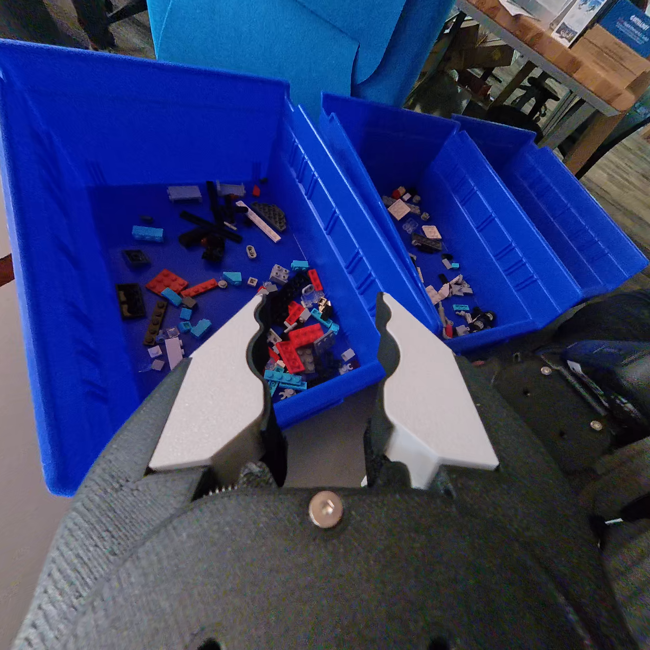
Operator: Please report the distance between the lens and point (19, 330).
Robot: 198 millimetres
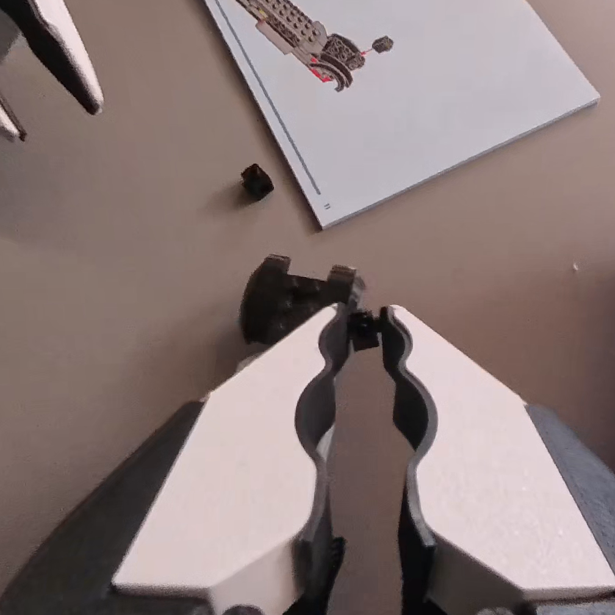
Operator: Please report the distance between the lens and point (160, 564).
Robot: 66 millimetres
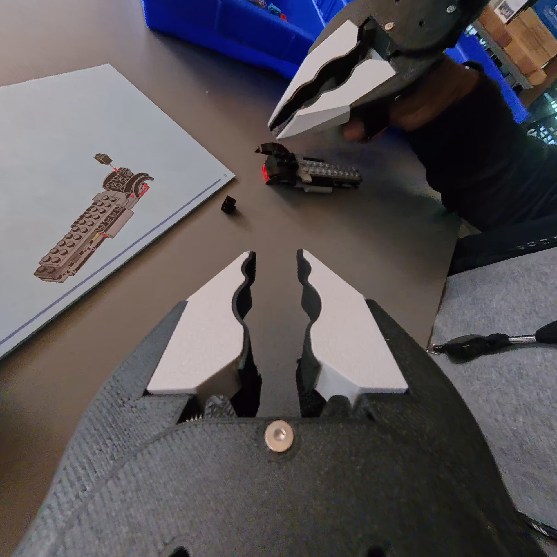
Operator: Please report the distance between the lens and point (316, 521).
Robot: 40 millimetres
